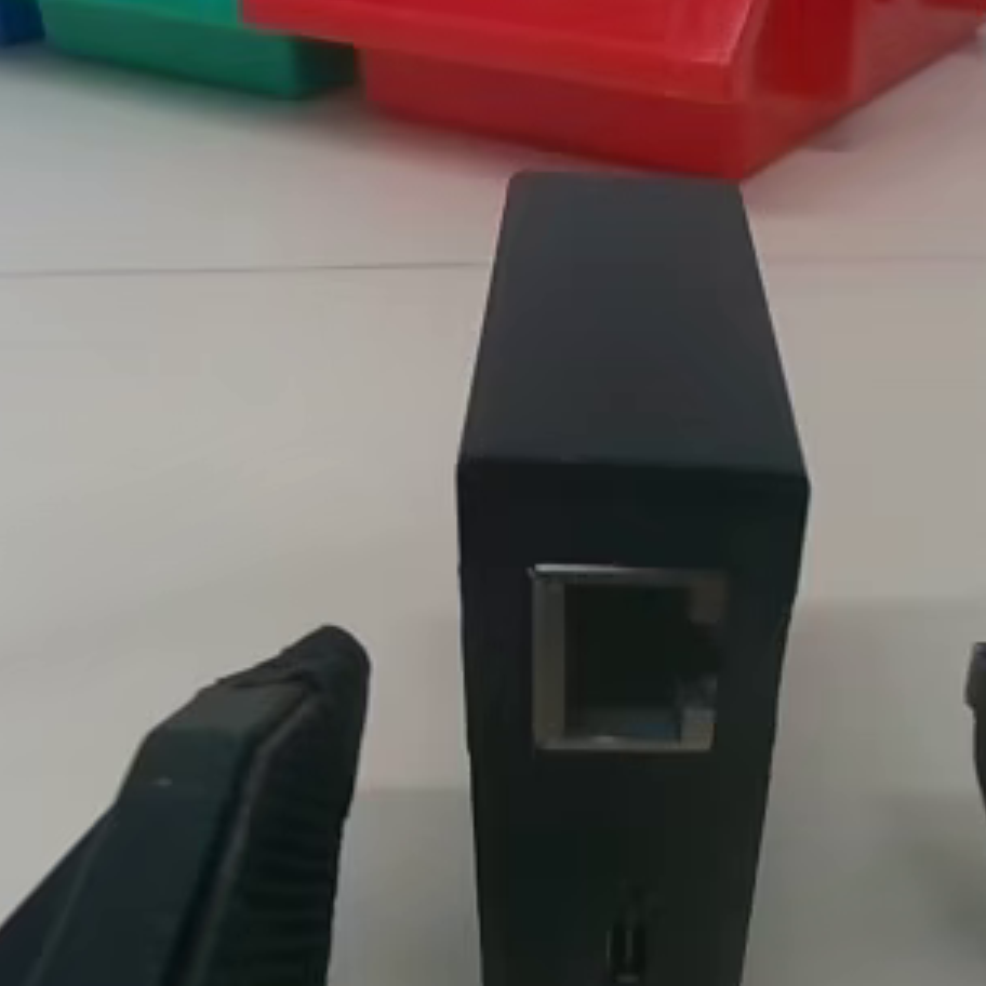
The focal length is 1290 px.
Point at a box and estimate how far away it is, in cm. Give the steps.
Position in the image: (634, 621)
Edges: (462, 624), (786, 624)
Apparent size = 786 - 462 = 324 px
Actual size ~ 2.0 cm
Depth = focal length * actual size / apparent size = 1290 * 2.0 / 324 = 8.0 cm
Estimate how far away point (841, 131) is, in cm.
27.4
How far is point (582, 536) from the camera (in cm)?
7.8
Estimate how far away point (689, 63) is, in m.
0.221
